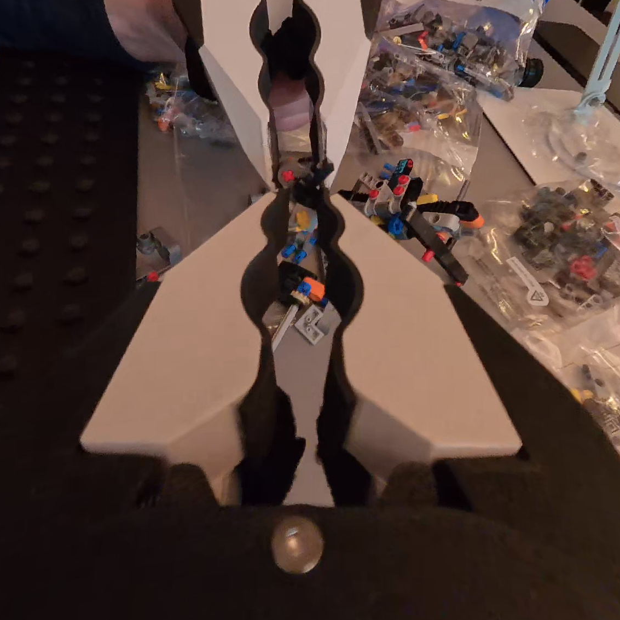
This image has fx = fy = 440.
Q: How far away from the viewer does pixel x=29, y=362 sit? Reply in plain English.
A: The distance from the camera to pixel x=29, y=362 is 19.6 cm.
Q: Where along the depth axis is pixel x=40, y=103, counting from the camera? Reply in plain English.
A: Seen from the camera, pixel x=40, y=103 lies at a depth of 27.6 cm.
Q: Along the viewing direction, how far away is pixel x=45, y=583? Reply in plain English.
A: In this image, the depth of pixel x=45, y=583 is roughly 5.1 cm.
Q: Camera-to-pixel x=166, y=358 range? Reply in plain English.
A: From where the picture was taken, pixel x=166, y=358 is about 7.8 cm away.
Q: How far away does pixel x=131, y=529 sit from the point where this was shot? Reply in plain English.
A: The distance from the camera to pixel x=131, y=529 is 5.5 cm.
Q: Give me the depth of pixel x=37, y=10. Reply in plain English.
A: The depth of pixel x=37, y=10 is 26.1 cm.
